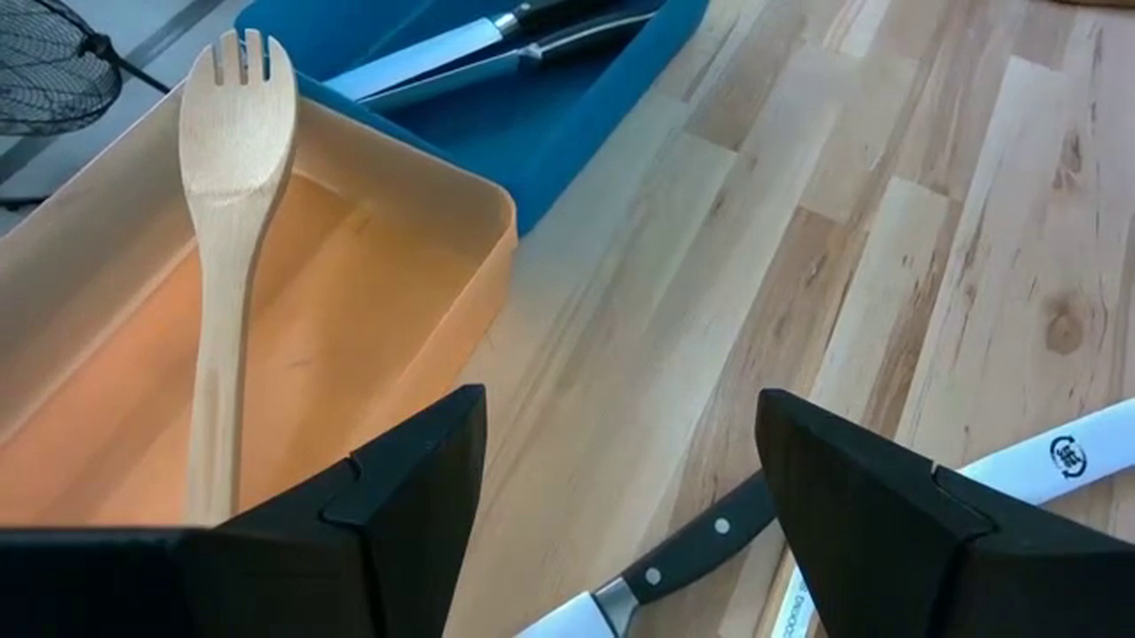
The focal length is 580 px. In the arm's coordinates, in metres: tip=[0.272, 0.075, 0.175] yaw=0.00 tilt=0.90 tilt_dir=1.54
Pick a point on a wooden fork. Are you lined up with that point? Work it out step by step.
Wooden fork: at (227, 213)
Spot straight below the gripper: (579, 567)
Gap right in the image ≈ -0.162 m
Gap up in the image ≈ 0.137 m
Image right, in the arm's axes = (cos(yaw), sin(yaw)) = (cos(0.00), sin(0.00)) = (1.000, 0.000)
Image up, in the arm's axes = (-sin(yaw), cos(yaw)) = (0.000, 1.000)
Move = gap right * image right + gap up * image up = -0.162 * (1.000, 0.000) + 0.137 * (0.000, 1.000) = (-0.162, 0.137) m
Target = tip + move = (0.272, 0.075) + (-0.162, 0.137) = (0.110, 0.212) m
Length of the move = sqrt((-0.162)^2 + 0.137^2) = 0.212 m
Lined up (within 0.02 m)? 0.212 >= 0.02, so no
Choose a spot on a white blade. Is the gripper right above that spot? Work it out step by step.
White blade: at (1033, 468)
Spot straight below the gripper: (579, 567)
Gap right in the image ≈ 0.211 m
Gap up in the image ≈ 0.041 m
Image right, in the arm's axes = (cos(yaw), sin(yaw)) = (cos(0.00), sin(0.00)) = (1.000, 0.000)
Image up, in the arm's axes = (-sin(yaw), cos(yaw)) = (0.000, 1.000)
Move = gap right * image right + gap up * image up = 0.211 * (1.000, 0.000) + 0.041 * (0.000, 1.000) = (0.211, 0.041) m
Target = tip + move = (0.272, 0.075) + (0.211, 0.041) = (0.483, 0.116) m
Length of the move = sqrt(0.211^2 + 0.041^2) = 0.215 m
Lined up (within 0.02 m)? 0.215 >= 0.02, so no
